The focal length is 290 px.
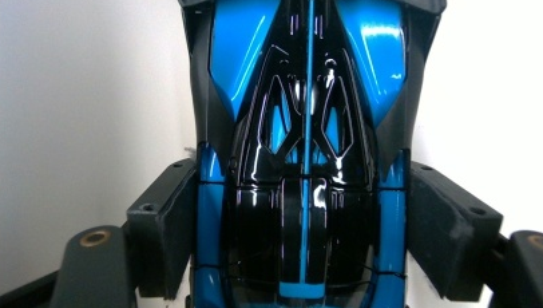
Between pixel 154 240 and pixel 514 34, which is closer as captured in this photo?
pixel 154 240

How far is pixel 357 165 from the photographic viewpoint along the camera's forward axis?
85mm

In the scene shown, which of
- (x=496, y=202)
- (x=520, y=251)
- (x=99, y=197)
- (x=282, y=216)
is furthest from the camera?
(x=99, y=197)

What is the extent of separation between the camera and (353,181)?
0.279ft

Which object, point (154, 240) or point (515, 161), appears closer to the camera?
point (154, 240)

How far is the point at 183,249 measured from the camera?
0.08 meters

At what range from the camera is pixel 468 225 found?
0.07 m

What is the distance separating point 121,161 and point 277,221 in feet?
0.56

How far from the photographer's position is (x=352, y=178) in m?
0.09

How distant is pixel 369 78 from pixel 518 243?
5.2 centimetres

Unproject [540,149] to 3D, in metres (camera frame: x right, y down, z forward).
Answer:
(0.157, -0.003, 0.170)

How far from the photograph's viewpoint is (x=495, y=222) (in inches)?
2.62

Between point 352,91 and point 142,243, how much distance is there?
0.07 meters

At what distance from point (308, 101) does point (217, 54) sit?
3.0 centimetres

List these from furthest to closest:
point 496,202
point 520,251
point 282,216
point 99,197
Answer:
point 99,197, point 496,202, point 282,216, point 520,251

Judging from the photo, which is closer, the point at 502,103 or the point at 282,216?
the point at 282,216

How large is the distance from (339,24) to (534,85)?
0.17m

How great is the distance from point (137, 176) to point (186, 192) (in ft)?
0.48

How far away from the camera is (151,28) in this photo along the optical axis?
216mm

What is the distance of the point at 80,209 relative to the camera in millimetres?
208

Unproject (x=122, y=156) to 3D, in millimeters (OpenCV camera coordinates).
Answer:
(-109, 1, 211)

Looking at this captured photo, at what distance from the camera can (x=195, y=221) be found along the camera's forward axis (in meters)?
0.09

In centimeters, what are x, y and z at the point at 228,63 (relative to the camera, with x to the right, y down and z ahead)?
(-1.3, -2.6, 8.5)
